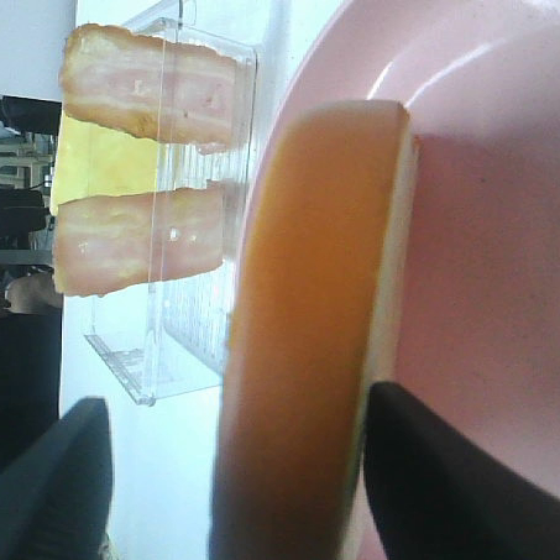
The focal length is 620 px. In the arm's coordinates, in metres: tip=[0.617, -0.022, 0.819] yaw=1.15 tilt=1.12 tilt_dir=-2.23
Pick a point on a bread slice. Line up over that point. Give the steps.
Bread slice: at (315, 320)
Spot straight below the gripper: (529, 374)
Gap right in the image ≈ 0.021 m (measured parallel to the ground, though from here the point appears left of the landing spot)
Gap up in the image ≈ 0.027 m
Image right, in the arm's axes = (cos(yaw), sin(yaw)) = (cos(1.15), sin(1.15)) = (0.408, 0.913)
Image up, in the arm's axes = (-sin(yaw), cos(yaw)) = (-0.913, 0.408)
Move = gap right * image right + gap up * image up = 0.021 * (0.408, 0.913) + 0.027 * (-0.913, 0.408) = (-0.016, 0.030) m
Target = tip + move = (0.617, -0.022) + (-0.016, 0.030) = (0.601, 0.008) m
Length of the move = sqrt((-0.016)^2 + 0.030^2) = 0.034 m
Lined up before the move (within 0.02 m)? 0.034 >= 0.02, so no
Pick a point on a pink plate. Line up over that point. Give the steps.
Pink plate: at (507, 85)
Spot straight below the gripper: (529, 374)
Gap right in the image ≈ -0.017 m
Gap up in the image ≈ 0.075 m
Image right, in the arm's axes = (cos(yaw), sin(yaw)) = (cos(1.15), sin(1.15)) = (0.408, 0.913)
Image up, in the arm's axes = (-sin(yaw), cos(yaw)) = (-0.913, 0.408)
Move = gap right * image right + gap up * image up = -0.017 * (0.408, 0.913) + 0.075 * (-0.913, 0.408) = (-0.075, 0.015) m
Target = tip + move = (0.617, -0.022) + (-0.075, 0.015) = (0.542, -0.007) m
Length of the move = sqrt((-0.075)^2 + 0.015^2) = 0.076 m
Lined up before the move (within 0.02 m)? 0.076 >= 0.02, so no
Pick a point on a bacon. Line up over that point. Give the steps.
Bacon: at (118, 74)
Spot straight below the gripper: (529, 374)
Gap right in the image ≈ -0.167 m
Gap up in the image ≈ 0.094 m
Image right, in the arm's axes = (cos(yaw), sin(yaw)) = (cos(1.15), sin(1.15)) = (0.408, 0.913)
Image up, in the arm's axes = (-sin(yaw), cos(yaw)) = (-0.913, 0.408)
Move = gap right * image right + gap up * image up = -0.167 * (0.408, 0.913) + 0.094 * (-0.913, 0.408) = (-0.154, -0.114) m
Target = tip + move = (0.617, -0.022) + (-0.154, -0.114) = (0.463, -0.136) m
Length of the move = sqrt((-0.154)^2 + (-0.114)^2) = 0.192 m
Lined up before the move (within 0.02 m)? 0.192 >= 0.02, so no
